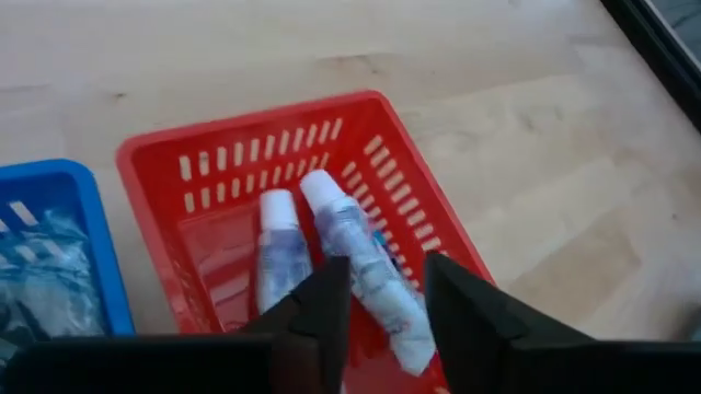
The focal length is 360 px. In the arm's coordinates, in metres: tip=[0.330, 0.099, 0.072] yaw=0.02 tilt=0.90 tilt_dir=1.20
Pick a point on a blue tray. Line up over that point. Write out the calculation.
Blue tray: at (93, 219)
Spot straight below the gripper: (303, 304)
Error right in the image: about -0.082 m
Error up in the image: about 0.007 m
Image right, in the arm's axes = (cos(yaw), sin(yaw)) = (cos(0.02), sin(0.02)) = (1.000, 0.020)
Image up, in the arm's axes = (-sin(yaw), cos(yaw)) = (-0.020, 1.000)
Move = error right * image right + error up * image up = -0.082 * (1.000, 0.020) + 0.007 * (-0.020, 1.000) = (-0.082, 0.005) m
Target = tip + move = (0.330, 0.099) + (-0.082, 0.005) = (0.248, 0.104) m
Distance to move = sqrt((-0.082)^2 + 0.005^2) = 0.082 m
Lined up before moving (within 0.02 m)? 0.082 >= 0.02, so no
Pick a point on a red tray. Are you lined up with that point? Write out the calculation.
Red tray: at (153, 164)
Spot straight below the gripper: (303, 304)
Error right in the image: about -0.073 m
Error up in the image: about 0.034 m
Image right, in the arm's axes = (cos(yaw), sin(yaw)) = (cos(0.02), sin(0.02)) = (1.000, 0.020)
Image up, in the arm's axes = (-sin(yaw), cos(yaw)) = (-0.020, 1.000)
Move = error right * image right + error up * image up = -0.073 * (1.000, 0.020) + 0.034 * (-0.020, 1.000) = (-0.074, 0.033) m
Target = tip + move = (0.330, 0.099) + (-0.074, 0.033) = (0.256, 0.132) m
Distance to move = sqrt((-0.074)^2 + 0.033^2) = 0.081 m
Lined up (within 0.02 m)? 0.081 >= 0.02, so no
